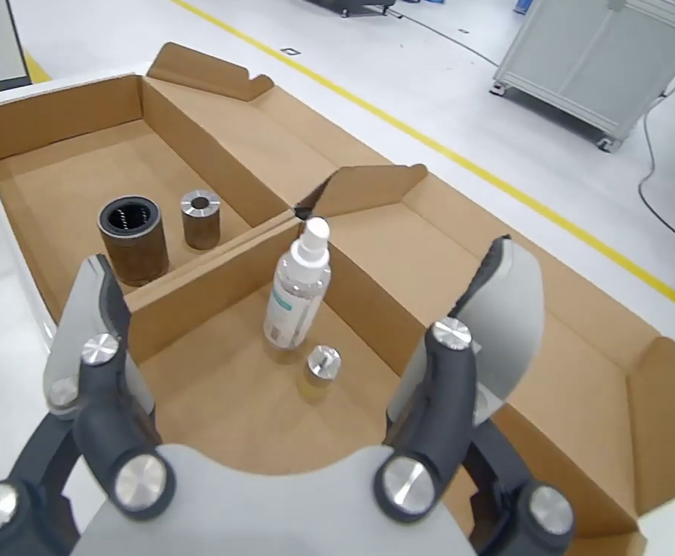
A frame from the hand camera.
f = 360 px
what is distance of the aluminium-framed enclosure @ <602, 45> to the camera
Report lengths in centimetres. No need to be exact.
231 cm
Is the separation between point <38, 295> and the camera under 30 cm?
yes
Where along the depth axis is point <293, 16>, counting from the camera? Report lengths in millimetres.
2985 mm
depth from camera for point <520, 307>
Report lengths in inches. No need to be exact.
4 in
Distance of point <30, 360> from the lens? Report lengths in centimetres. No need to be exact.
26 cm
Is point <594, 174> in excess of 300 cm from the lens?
no
